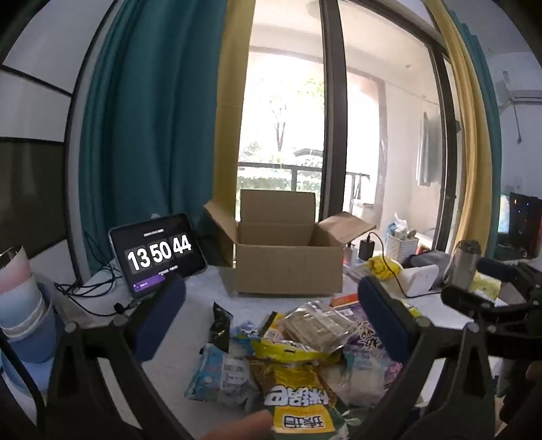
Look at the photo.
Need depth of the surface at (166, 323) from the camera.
7.8cm
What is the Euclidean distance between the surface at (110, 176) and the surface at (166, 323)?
57.1cm
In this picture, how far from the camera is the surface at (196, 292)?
46.5cm
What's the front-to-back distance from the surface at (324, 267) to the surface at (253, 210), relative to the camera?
22.1cm
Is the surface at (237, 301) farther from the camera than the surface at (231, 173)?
No
